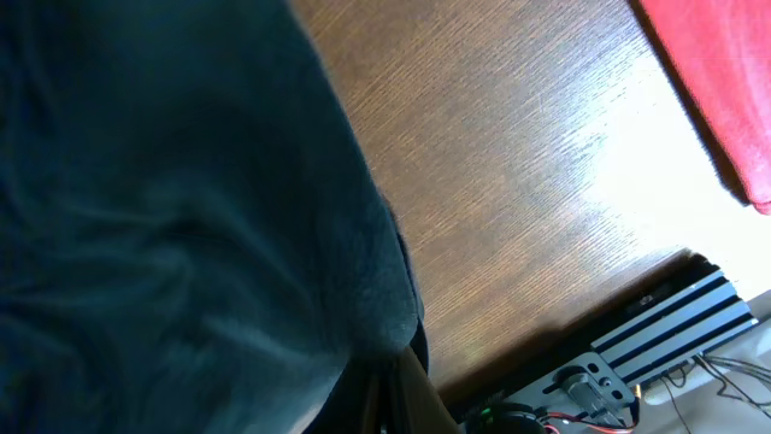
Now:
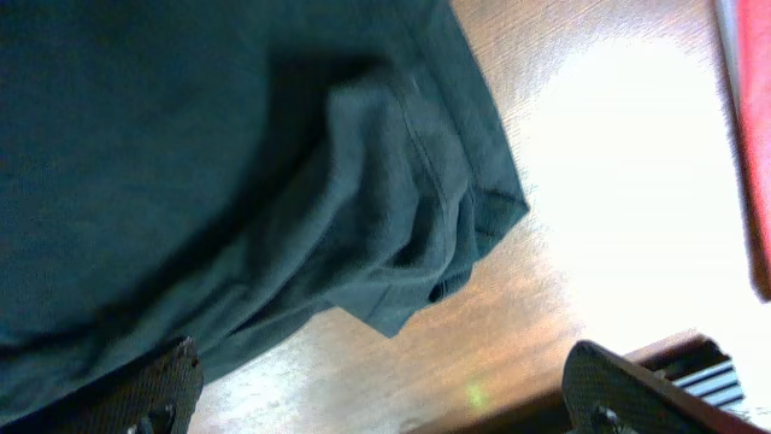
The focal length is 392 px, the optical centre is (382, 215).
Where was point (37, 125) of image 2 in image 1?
[40, 111]
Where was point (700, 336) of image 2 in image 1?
[687, 252]
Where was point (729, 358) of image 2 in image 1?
[717, 269]
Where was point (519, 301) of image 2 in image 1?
[476, 229]
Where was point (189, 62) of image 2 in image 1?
[143, 37]
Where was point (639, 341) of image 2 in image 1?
[618, 264]
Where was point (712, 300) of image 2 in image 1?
[685, 207]
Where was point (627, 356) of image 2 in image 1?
[609, 282]
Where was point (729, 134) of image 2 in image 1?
[640, 20]
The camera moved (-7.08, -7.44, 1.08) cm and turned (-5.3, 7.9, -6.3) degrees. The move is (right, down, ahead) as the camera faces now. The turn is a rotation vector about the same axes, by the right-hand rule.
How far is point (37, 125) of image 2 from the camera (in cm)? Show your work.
Same point in image 1: (40, 111)
Lens distortion: small
With the camera's turn undone = (40, 111) rotated by (5.3, -7.9, 6.3) degrees = (-66, 4)
Parallax in y = 4 − 125 = -121 px
Pixels from centre = 4 − 215 = -211 px
Depth = (focal length × move down − pixels from centre × move ahead) ÷ parallax = (392 × (-7.44) − (-211) × 1.08) ÷ (-121) = (-2916.48 − (-227.88)) ÷ (-121) = -2688.6 ÷ (-121) = 22.2 cm
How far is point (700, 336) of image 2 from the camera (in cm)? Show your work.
Same point in image 1: (687, 252)
Lens distortion: small
With the camera's turn undone = (687, 252) rotated by (5.3, -7.9, 6.3) degrees = (603, 241)
Parallax in x = 603 − 700 = -97 px
Pixels from centre = 603 − 382 = 221 px
Depth = (focal length × move right − pixels from centre × move ahead) ÷ parallax = (392 × (-7.08) − 221 × 1.08) ÷ (-97) = (-2775.36 − 238.68) ÷ (-97) = -3014.04 ÷ (-97) = 31.1 cm
